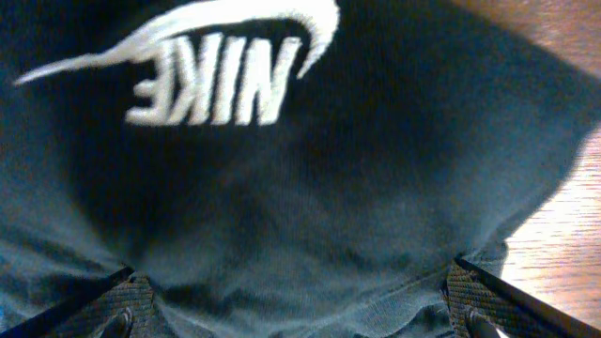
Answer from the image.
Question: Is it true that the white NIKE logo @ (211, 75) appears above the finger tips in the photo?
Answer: Yes.

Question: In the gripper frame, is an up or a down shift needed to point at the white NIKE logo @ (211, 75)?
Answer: Go up.

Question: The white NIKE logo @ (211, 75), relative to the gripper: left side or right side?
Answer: The answer is left.

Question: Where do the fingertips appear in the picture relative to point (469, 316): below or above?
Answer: The fingertips appear above point (469, 316) in the picture.

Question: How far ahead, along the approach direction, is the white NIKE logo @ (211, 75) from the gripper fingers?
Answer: Approximately 16mm.

